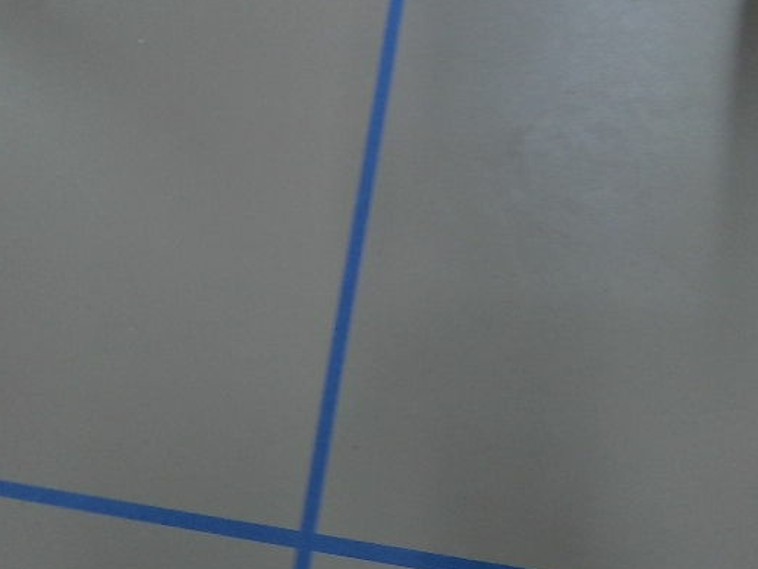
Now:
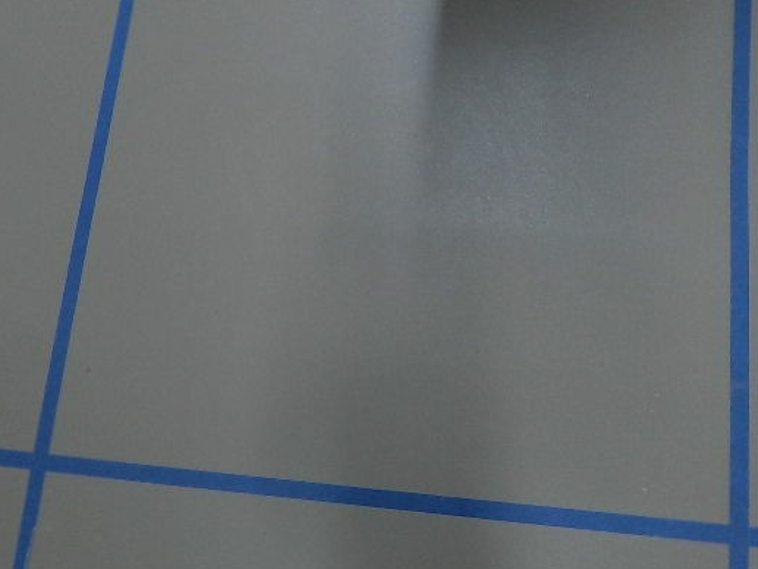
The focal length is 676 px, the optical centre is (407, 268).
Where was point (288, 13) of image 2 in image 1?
[592, 73]
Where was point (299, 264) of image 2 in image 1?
[622, 349]
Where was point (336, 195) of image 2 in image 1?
[660, 274]
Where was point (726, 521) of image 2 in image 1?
out of view
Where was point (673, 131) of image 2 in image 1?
out of view
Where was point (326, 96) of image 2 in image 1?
[641, 164]
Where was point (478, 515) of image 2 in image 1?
out of view
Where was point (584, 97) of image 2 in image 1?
out of view
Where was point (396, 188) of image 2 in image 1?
[729, 268]
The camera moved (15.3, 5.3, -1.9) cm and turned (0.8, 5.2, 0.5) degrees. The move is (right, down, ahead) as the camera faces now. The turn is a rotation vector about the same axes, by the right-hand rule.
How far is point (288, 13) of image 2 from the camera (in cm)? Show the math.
Same point in image 1: (592, 73)
Lens distortion: small
With the camera's turn undone = (592, 73) rotated by (-0.8, -5.2, -0.5) degrees = (525, 86)
Disparity in x = 525 - 288 = 237 px
Pixels from centre = 525 - 407 = 118 px
Depth = (focal length * move right - pixels from centre * move ahead) / disparity = (676 * 15.3 - 118 * (-1.9)) / 237 = (10342.8 - (-224.2)) / 237 = 10567 / 237 = 44.6 cm
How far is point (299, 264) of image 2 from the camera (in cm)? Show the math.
Same point in image 1: (622, 349)
Lens distortion: small
With the camera's turn undone = (622, 349) rotated by (-0.8, -5.2, -0.5) degrees = (557, 355)
Disparity in x = 557 - 299 = 258 px
Pixels from centre = 557 - 407 = 150 px
Depth = (focal length * move right - pixels from centre * move ahead) / disparity = (676 * 15.3 - 150 * (-1.9)) / 258 = (10342.8 - (-285)) / 258 = 10627.8 / 258 = 41.2 cm
